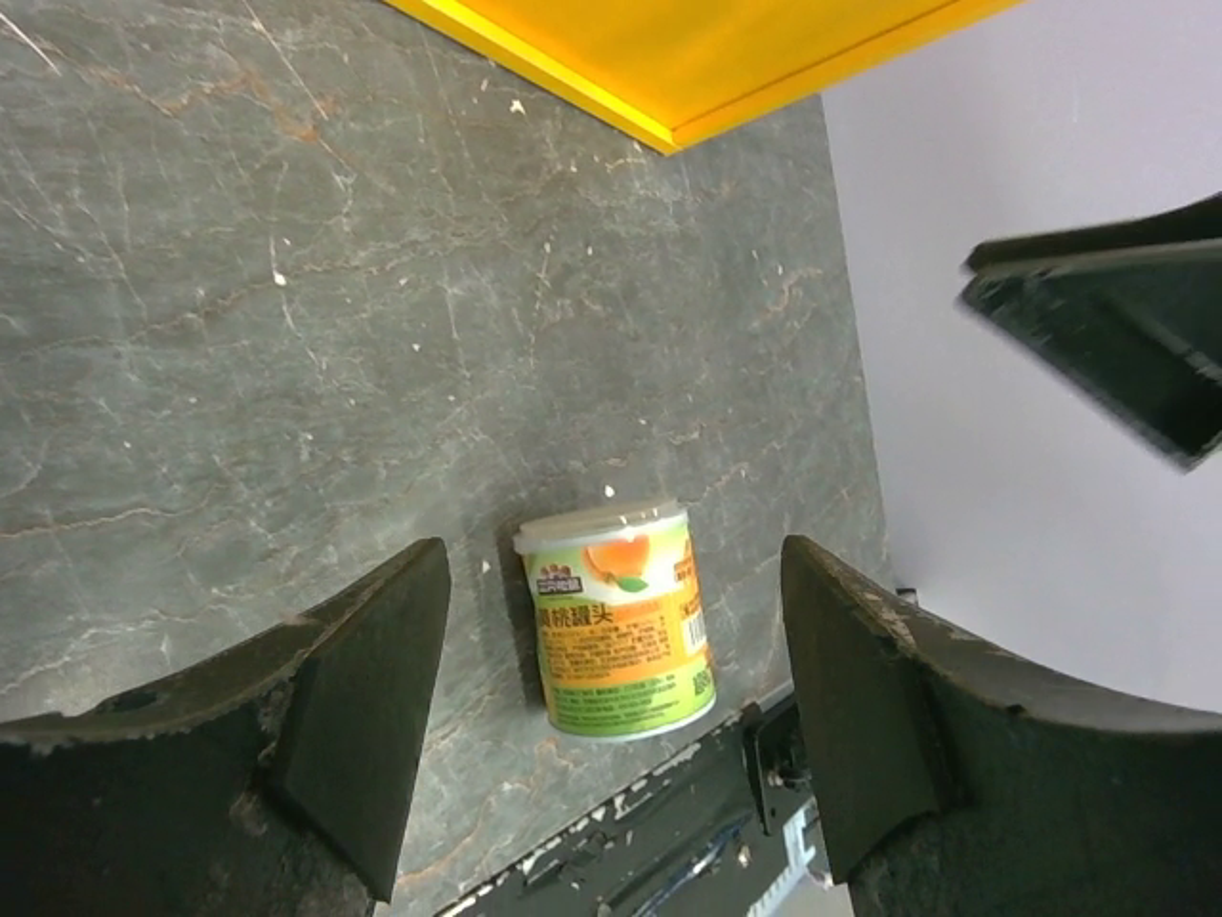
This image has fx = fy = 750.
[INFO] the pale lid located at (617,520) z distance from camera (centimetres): 29.5
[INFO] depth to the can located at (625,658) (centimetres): 29.2
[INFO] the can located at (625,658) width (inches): 2.7
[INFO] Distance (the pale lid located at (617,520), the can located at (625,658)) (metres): 0.054
